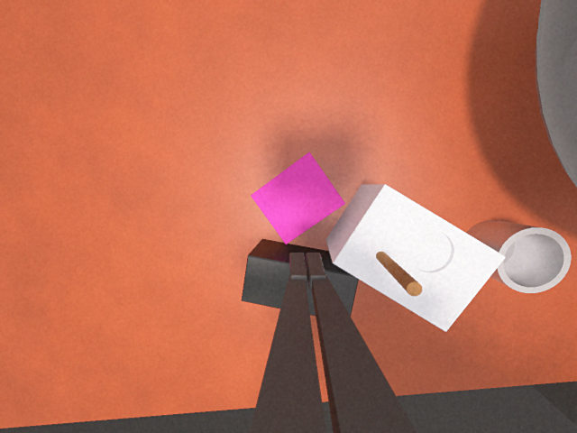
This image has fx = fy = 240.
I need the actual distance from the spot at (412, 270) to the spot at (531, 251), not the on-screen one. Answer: Approx. 12 cm
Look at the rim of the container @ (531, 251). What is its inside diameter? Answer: Approx. 4 cm
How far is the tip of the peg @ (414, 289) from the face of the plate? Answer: Approx. 5 cm
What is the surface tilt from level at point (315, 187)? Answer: Approx. 0°
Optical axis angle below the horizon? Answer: Approx. 81°
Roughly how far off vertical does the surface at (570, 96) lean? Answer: Approx. 90°
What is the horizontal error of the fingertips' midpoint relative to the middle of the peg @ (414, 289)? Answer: Approx. 5 cm
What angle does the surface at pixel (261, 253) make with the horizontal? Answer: Approx. 89°
